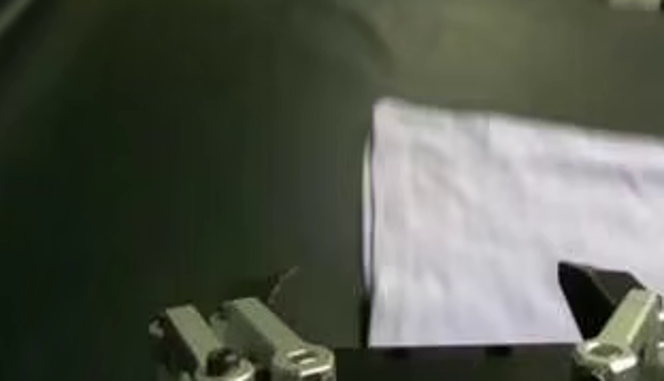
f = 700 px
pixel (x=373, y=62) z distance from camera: 49.4 centimetres
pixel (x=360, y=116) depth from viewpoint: 44.3 centimetres
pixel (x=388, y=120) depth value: 44.0 centimetres
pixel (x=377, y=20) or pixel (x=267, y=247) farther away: pixel (x=377, y=20)
